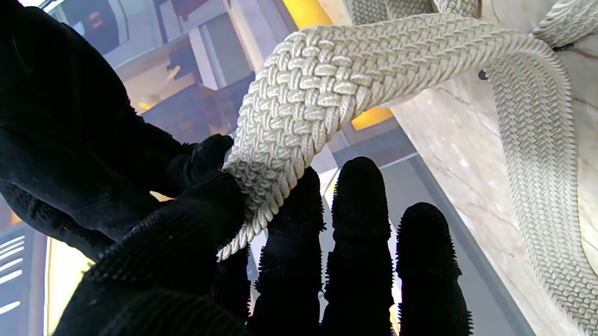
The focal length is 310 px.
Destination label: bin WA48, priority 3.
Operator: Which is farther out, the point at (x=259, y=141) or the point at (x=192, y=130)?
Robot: point at (x=192, y=130)
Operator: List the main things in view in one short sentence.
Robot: A pale woven strap, black gripper fingers, a marbled light surface and some yellow and grey structures in the background are in view.
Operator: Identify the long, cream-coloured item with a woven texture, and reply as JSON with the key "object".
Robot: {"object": "braided belt or strap"}
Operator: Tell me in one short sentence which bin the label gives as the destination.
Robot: The label gives bin WA48 as the destination.
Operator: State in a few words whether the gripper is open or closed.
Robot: Partly closed, pinching something.
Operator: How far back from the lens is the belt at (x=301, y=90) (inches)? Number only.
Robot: 4
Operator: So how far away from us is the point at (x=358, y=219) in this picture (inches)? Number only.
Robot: 5
